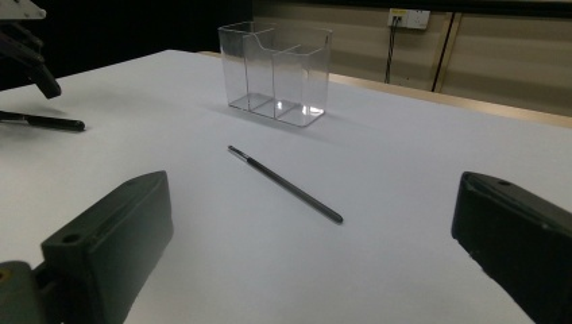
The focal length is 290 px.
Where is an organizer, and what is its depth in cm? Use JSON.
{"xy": [274, 57], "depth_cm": 31.9}
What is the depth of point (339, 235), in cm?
21.0
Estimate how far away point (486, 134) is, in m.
0.327
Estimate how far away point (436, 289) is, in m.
0.173
